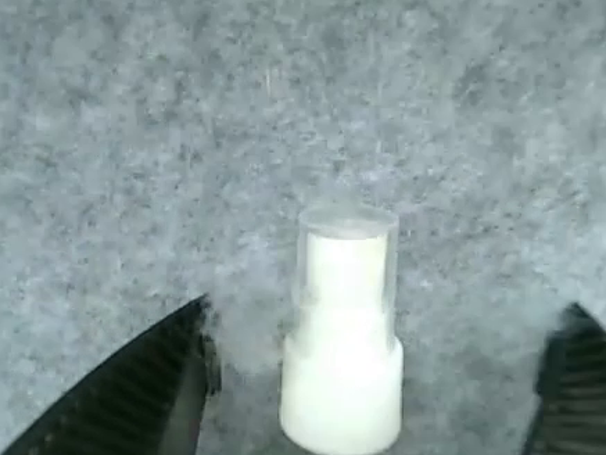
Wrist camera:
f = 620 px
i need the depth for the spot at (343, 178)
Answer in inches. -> Roughly 5.1 in from the viewpoint.
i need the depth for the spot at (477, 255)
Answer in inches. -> Roughly 5.3 in from the viewpoint.
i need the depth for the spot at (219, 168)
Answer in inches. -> Roughly 5.1 in from the viewpoint.
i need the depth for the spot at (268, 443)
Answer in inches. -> Roughly 5.8 in from the viewpoint.
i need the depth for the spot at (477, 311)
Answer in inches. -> Roughly 5.5 in from the viewpoint.
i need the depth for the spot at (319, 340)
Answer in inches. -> Roughly 4.7 in from the viewpoint.
